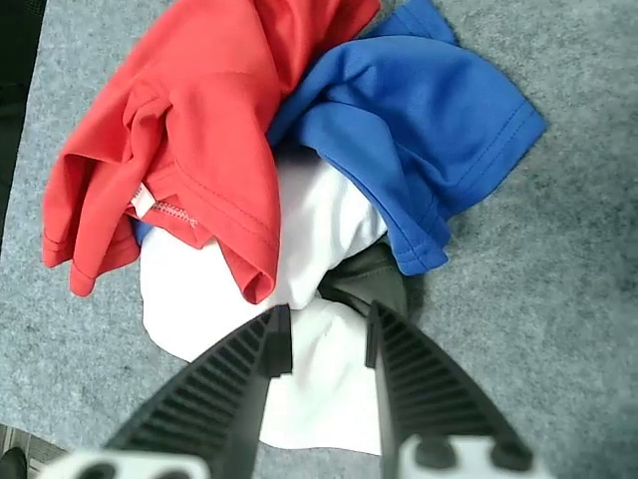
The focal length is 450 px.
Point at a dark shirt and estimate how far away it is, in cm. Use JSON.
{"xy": [372, 278], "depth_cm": 24.6}
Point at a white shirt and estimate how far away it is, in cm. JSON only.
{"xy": [309, 389], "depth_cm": 24.3}
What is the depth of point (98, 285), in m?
0.352
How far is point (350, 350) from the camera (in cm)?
24.5
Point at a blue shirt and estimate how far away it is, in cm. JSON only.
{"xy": [418, 131], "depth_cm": 24.9}
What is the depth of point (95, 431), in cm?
34.1
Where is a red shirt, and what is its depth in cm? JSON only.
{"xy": [179, 131], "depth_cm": 20.6}
